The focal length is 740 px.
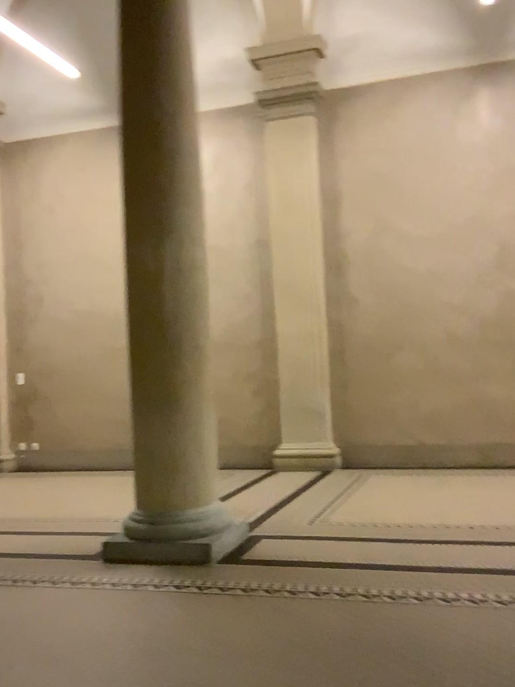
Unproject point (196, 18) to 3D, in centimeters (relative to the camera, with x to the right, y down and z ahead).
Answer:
(-40, -212, 480)

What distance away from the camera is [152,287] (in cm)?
459

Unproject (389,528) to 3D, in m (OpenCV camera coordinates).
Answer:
(0.86, 1.20, 4.75)

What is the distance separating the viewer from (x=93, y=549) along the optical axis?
15.0ft

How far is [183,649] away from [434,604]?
122 centimetres

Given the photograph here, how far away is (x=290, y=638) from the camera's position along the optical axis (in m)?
3.07

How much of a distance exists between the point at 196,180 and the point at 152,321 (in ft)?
3.07

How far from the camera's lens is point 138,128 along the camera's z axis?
459 centimetres

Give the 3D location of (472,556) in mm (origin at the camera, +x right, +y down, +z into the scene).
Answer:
(1227, 1216, 4199)

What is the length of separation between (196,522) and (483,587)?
1708mm

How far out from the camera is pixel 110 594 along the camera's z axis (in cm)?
378

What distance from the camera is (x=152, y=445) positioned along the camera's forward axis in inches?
180

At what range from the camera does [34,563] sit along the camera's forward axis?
4391 mm

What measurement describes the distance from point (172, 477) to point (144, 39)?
2.71 m

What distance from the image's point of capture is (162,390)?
4.53m

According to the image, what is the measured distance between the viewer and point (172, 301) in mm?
4520
